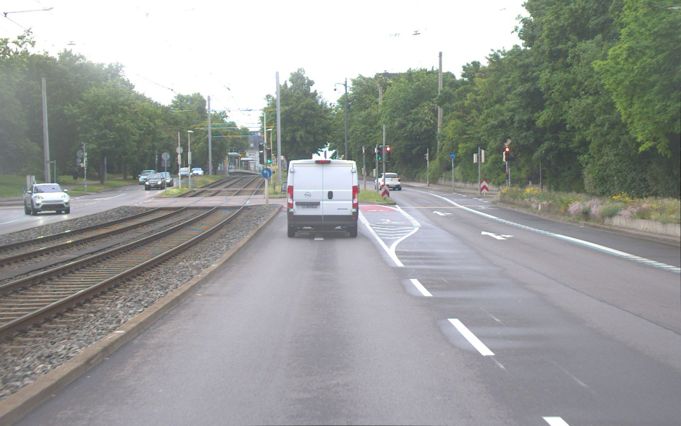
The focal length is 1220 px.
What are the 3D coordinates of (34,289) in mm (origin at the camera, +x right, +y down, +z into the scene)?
(-4968, 1317, 19872)

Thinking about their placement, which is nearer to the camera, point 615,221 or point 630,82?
point 615,221

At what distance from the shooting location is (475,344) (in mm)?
12430

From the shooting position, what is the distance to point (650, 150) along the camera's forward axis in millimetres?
47383

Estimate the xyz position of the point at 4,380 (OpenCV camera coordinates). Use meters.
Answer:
(-2.83, 1.44, 10.30)

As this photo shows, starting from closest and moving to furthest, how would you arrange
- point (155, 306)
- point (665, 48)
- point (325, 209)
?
point (155, 306)
point (325, 209)
point (665, 48)

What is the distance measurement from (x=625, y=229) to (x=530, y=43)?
29.6m

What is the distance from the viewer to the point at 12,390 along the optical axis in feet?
31.0

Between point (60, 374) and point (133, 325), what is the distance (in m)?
3.64

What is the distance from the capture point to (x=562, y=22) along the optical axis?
59349mm

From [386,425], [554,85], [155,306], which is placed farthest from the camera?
[554,85]

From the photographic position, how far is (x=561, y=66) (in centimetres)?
6200

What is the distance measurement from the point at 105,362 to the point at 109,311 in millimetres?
5615

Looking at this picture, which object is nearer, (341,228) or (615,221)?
(341,228)

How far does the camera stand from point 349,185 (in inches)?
1326

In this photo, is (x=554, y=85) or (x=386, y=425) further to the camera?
(x=554, y=85)

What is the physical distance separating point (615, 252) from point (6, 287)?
14.2 meters

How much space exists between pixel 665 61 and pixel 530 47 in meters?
26.0

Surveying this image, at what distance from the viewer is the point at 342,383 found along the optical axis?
32.8 ft

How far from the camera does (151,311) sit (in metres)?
15.1

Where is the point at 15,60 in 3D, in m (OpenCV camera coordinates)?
(-17.62, -8.03, 66.37)

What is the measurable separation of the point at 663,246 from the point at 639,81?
12.6 metres

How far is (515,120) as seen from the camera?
65.3m
